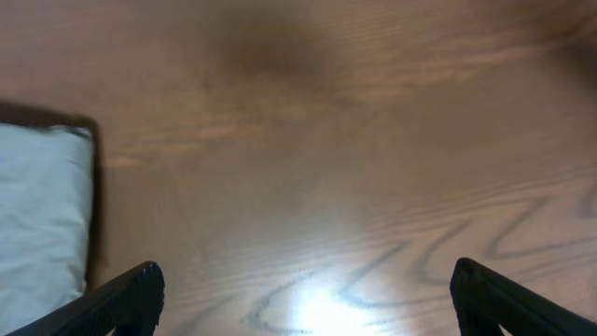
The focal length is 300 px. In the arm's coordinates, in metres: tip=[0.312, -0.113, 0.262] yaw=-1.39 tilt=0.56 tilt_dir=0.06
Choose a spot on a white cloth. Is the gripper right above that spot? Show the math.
White cloth: pixel (47, 183)
Spot straight below the gripper: (282, 217)
Error right in the image ~ -0.237 m
Error up in the image ~ 0.036 m
Image right, in the arm's axes = (cos(yaw), sin(yaw)) = (cos(-1.39), sin(-1.39)) = (0.180, -0.984)
Image up, in the arm's axes = (-sin(yaw), cos(yaw)) = (0.984, 0.180)
Move = error right * image right + error up * image up = -0.237 * (0.180, -0.984) + 0.036 * (0.984, 0.180) = (-0.007, 0.240) m
New position = tip + move = (0.312, -0.113) + (-0.007, 0.240) = (0.305, 0.127) m
Distance to move = sqrt((-0.007)**2 + 0.240**2) = 0.240 m
Lined up (within 0.02 m)? 0.240 >= 0.02, so no
